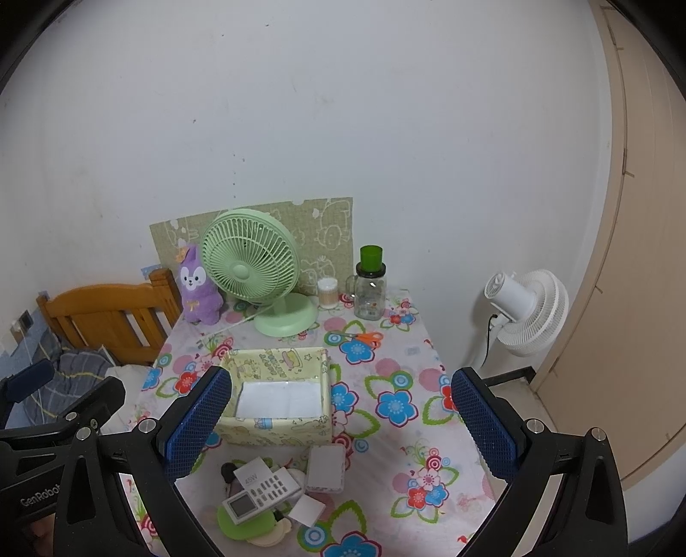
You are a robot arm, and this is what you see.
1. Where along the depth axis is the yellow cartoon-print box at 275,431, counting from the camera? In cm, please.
About 35.5 cm from the camera.
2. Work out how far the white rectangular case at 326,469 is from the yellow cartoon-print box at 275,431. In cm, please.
Just about 10.0 cm.
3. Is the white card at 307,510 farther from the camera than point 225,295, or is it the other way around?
Point 225,295, by depth.
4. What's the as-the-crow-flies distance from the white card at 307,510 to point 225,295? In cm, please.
I'd say 65.6 cm.
